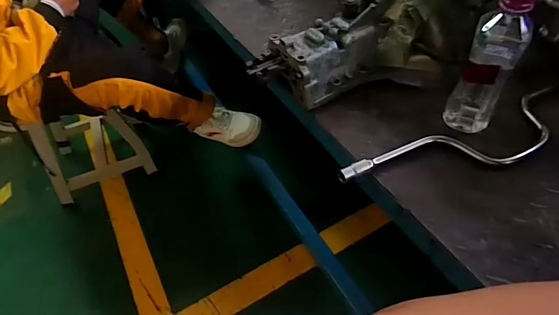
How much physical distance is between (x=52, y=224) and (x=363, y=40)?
1.30 m

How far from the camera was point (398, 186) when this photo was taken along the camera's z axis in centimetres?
52.8

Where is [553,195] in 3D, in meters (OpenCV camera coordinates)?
(0.344, 0.046, 0.522)

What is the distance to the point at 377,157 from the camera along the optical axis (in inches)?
20.80

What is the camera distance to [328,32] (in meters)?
0.60

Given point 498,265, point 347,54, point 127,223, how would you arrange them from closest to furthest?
1. point 498,265
2. point 347,54
3. point 127,223

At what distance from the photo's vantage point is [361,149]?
55.1 cm

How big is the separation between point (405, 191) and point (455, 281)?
11.7 cm

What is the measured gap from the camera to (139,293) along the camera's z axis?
115.6 cm

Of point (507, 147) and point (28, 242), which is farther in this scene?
point (28, 242)

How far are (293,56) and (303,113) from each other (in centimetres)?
10.2

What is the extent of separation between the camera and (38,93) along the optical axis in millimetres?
907

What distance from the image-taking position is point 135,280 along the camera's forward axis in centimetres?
119.0

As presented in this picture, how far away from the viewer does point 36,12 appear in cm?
86.7

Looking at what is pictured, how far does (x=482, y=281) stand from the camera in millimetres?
439

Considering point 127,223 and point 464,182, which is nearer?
point 464,182

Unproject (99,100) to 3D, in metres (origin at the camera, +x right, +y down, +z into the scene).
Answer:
(-0.392, -0.124, 0.793)

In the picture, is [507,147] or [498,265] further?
[507,147]

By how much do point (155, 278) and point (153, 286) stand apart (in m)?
0.03

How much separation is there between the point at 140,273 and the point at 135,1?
94.8 centimetres

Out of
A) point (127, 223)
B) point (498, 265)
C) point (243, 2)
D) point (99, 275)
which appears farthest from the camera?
point (127, 223)

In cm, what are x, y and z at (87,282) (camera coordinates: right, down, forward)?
(-62.1, 40.1, 120.3)

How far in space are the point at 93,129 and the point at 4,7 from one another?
2.334ft
